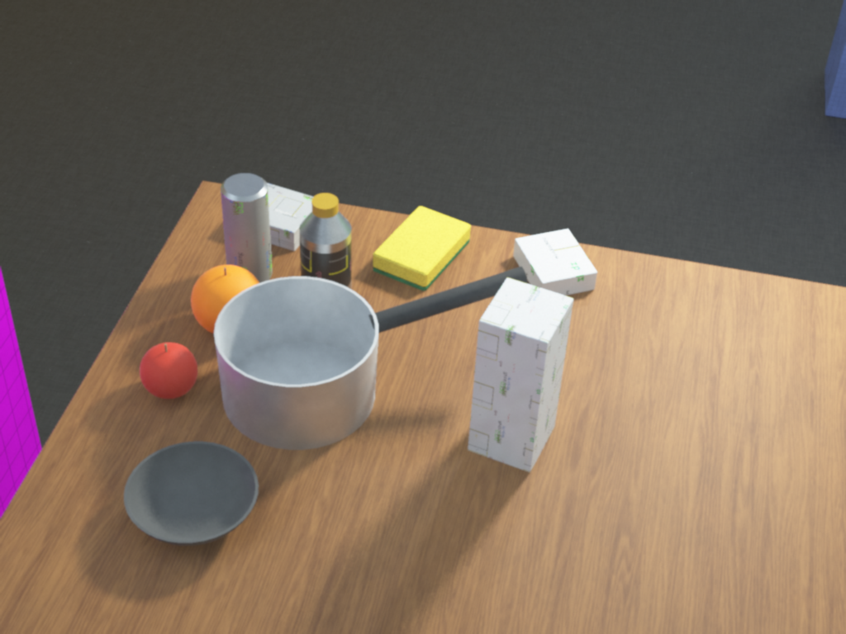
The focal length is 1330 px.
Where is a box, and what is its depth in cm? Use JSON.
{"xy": [518, 373], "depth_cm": 129.0}
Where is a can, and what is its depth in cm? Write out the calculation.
Pixel: (247, 224)
Edge pixels: (243, 173), (248, 270)
Size in the image = sqrt((248 - 243)**2 + (270 - 173)**2) = 97 px
True size ~ 11.4 cm
Depth = focal length * true size / size in the image = 1330 * 11.4 / 97 = 156.3 cm
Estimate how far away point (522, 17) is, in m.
3.428
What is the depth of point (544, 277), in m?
1.562
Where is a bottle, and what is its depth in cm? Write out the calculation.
Pixel: (326, 242)
Edge pixels: (300, 241), (351, 241)
Size in the image = 351 - 300 = 51 px
True size ~ 5.8 cm
Depth = focal length * true size / size in the image = 1330 * 5.8 / 51 = 151.3 cm
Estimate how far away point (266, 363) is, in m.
1.471
